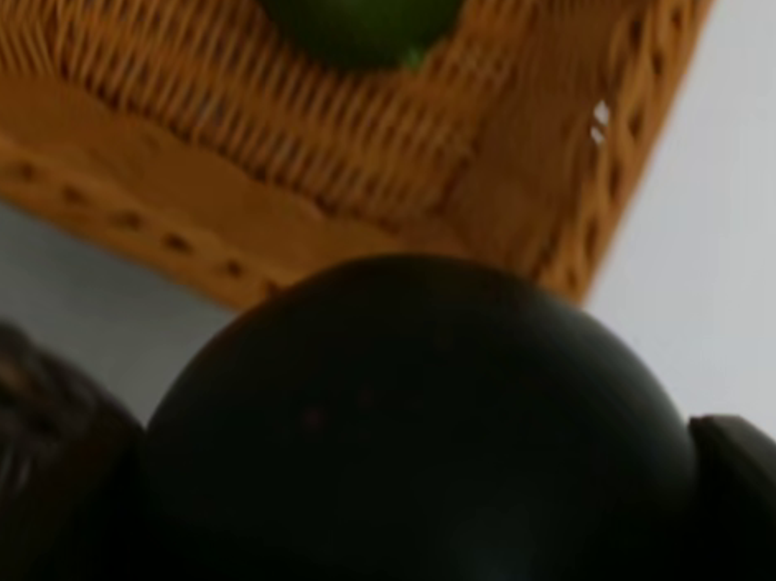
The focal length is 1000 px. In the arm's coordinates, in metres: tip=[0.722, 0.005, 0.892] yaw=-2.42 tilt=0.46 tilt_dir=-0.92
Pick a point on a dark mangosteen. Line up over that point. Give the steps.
Dark mangosteen: pixel (412, 422)
Going straight down, the gripper lands at: (406, 455)
Error right in the picture ≈ -0.002 m
Error up in the picture ≈ 0.010 m
Picture right, in the arm's axes = (cos(yaw), sin(yaw)) = (cos(-2.42), sin(-2.42)) = (-0.751, -0.661)
Picture up, in the arm's axes = (-sin(yaw), cos(yaw)) = (0.661, -0.751)
Move = error right × picture right + error up × picture up = -0.002 × (-0.751, -0.661) + 0.010 × (0.661, -0.751) = (0.008, -0.006) m
Goal = tip + move = (0.722, 0.005) + (0.008, -0.006) = (0.730, -0.001) m
Distance to move = √(0.008² + (-0.006)²) = 0.010 m
Lined up before the move (within 0.02 m)? 0.010 < 0.02, so yes
